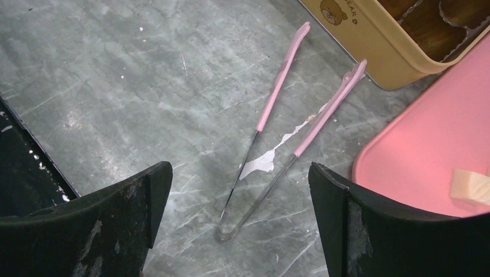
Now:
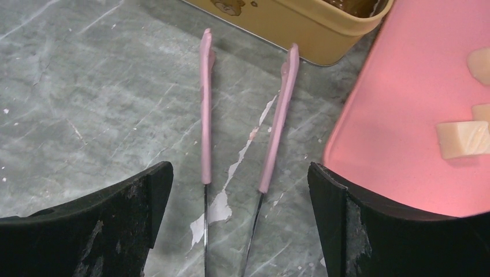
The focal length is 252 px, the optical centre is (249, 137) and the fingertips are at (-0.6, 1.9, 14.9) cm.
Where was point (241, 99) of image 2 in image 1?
[312, 88]
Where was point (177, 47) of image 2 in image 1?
[279, 30]
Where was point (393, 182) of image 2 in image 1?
[402, 196]
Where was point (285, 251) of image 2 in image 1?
[301, 213]
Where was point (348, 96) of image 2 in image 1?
[393, 119]
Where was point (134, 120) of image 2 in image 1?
[227, 72]
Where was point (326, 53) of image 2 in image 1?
[389, 78]
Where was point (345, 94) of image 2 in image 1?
[391, 117]
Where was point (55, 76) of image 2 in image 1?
[183, 17]
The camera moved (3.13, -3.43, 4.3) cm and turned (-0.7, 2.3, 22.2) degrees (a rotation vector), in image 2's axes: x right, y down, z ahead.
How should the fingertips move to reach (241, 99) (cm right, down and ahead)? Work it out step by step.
Match in image 1: (312, 88)
Lens distortion: small
Without the rotation = (312, 88) rotated by (0.7, -2.3, -22.2) degrees = (278, 67)
Parallax in x = 278 − 241 = 37 px
Pixels from centre = 278 − 249 = 29 px
Depth = (focal length × move right − pixels from centre × move ahead) ÷ parallax = (252 × 3.13 − 29 × 4.3) ÷ 37 = (788.76 − 124.7) ÷ 37 = 664.06 ÷ 37 = 17.9 cm
Right of the camera = (x − centre x) × depth ÷ focal length = (241 − 249) × 17.9 ÷ 252 = -0.6 cm
Down from the camera = (y − centre y) × depth ÷ focal length = (99 − 137) × 17.9 ÷ 252 = -2.7 cm
Offset = (right, down, depth) − fingertips = (-0.6, -2.7, 17.9) − (-0.6, 1.9, 14.9) = (0.0, -4.6, 3.0) cm
Would closing now pinch that exact spot? no
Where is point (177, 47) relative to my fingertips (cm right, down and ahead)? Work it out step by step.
Match in image 1: (279, 30)
Lens distortion: small
Without the rotation = (279, 30) rotated by (0.7, -2.3, -22.2) degrees = (226, 25)
Parallax in x = 226 − 177 = 49 px
Pixels from centre = 226 − 249 = -23 px
Depth = (focal length × move right − pixels from centre × move ahead) ÷ parallax = (252 × 3.13 − (-23) × 4.3) ÷ 49 = (788.76 − (-98.9)) ÷ 49 = 887.66 ÷ 49 = 18.1 cm
Right of the camera = (x − centre x) × depth ÷ focal length = (177 − 249) × 18.1 ÷ 252 = -5.2 cm
Down from the camera = (y − centre y) × depth ÷ focal length = (47 − 137) × 18.1 ÷ 252 = -6.5 cm
Offset = (right, down, depth) − fingertips = (-5.2, -6.5, 18.1) − (-0.6, 1.9, 14.9) = (-4.6, -8.4, 3.2) cm
Would closing now pinch that exact spot? no
